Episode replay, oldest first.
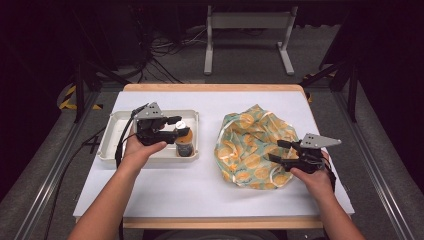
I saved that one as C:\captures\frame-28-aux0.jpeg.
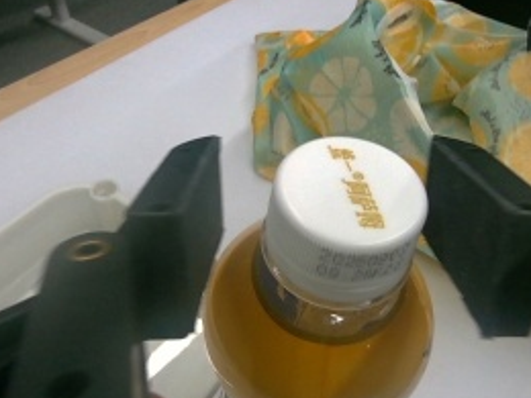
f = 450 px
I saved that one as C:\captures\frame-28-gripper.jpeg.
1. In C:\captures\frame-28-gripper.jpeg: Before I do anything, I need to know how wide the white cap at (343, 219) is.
2.7 centimeters
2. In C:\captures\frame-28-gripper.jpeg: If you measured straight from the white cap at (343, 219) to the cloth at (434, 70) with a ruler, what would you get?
30.5 centimeters
